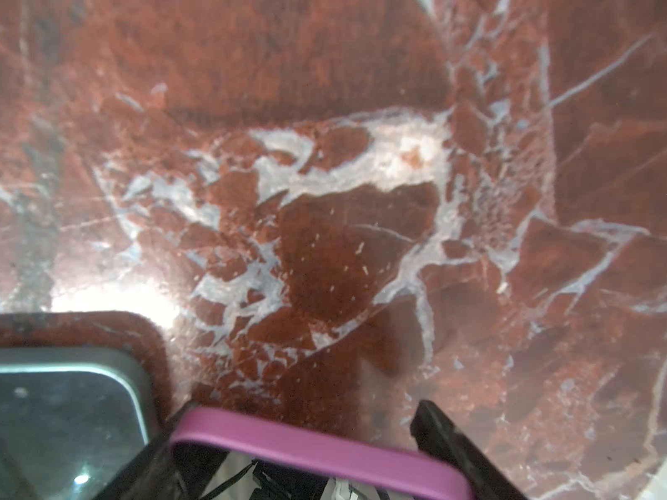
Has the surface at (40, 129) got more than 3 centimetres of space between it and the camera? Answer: Yep
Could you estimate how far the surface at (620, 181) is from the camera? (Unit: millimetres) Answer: ~93 millimetres
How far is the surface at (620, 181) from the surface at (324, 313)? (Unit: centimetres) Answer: ~9.5 centimetres
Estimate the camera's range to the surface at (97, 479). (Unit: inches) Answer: ~3.2 inches
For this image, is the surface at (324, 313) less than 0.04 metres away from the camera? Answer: Nope
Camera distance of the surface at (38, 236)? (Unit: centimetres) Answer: ~6.2 centimetres
